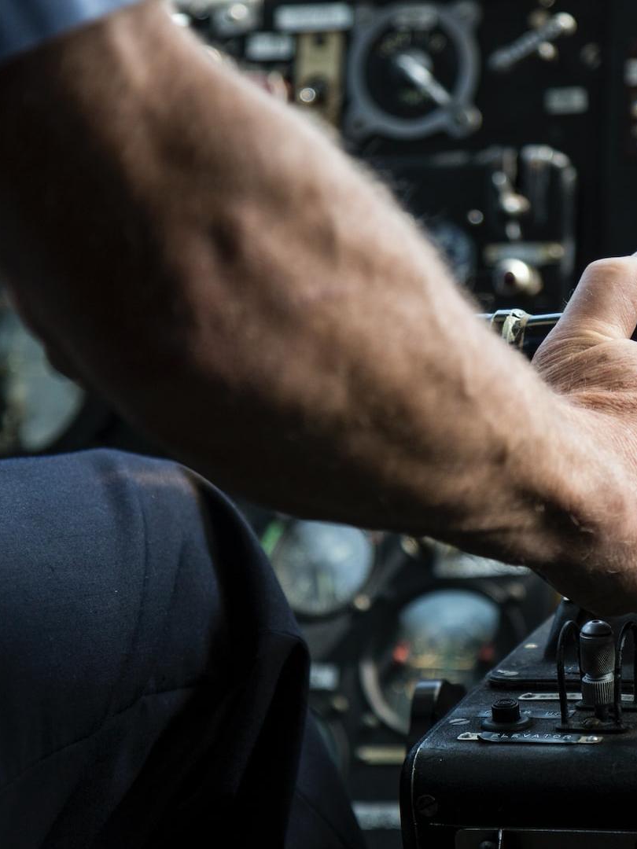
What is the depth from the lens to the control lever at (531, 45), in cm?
314.8
